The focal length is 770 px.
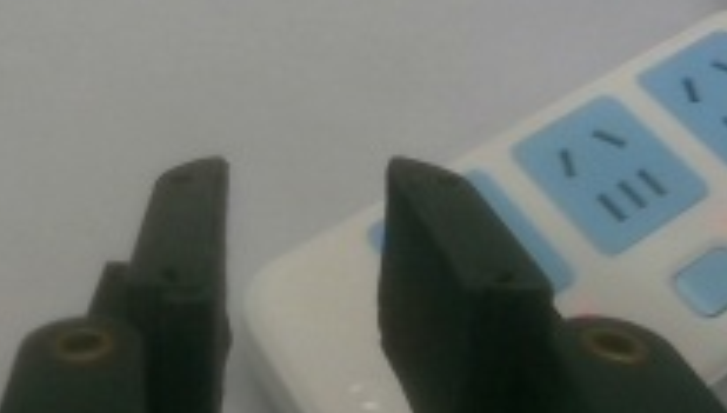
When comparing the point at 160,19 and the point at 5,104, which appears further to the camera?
the point at 160,19

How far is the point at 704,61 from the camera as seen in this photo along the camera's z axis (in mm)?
211

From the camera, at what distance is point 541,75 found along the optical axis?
0.796ft

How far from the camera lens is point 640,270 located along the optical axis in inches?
7.06

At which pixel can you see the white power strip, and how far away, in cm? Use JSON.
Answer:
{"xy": [619, 277], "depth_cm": 17.8}

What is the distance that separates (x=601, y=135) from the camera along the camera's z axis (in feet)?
0.642

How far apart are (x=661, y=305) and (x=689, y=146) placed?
0.044 meters

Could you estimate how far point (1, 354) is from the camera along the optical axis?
0.592ft

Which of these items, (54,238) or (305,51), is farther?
(305,51)

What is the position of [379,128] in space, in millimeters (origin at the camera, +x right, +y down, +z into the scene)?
(4, -23, 226)

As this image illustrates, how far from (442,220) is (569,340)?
0.76 inches

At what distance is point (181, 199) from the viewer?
9.0 centimetres

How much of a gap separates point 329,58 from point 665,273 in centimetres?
11.2

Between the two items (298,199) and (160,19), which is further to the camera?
(160,19)

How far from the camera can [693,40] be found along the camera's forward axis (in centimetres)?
21.6

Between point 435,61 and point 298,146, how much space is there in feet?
0.174

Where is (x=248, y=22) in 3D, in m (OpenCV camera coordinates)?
(-0.037, -0.059, 0.240)

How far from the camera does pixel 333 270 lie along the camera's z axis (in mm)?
170
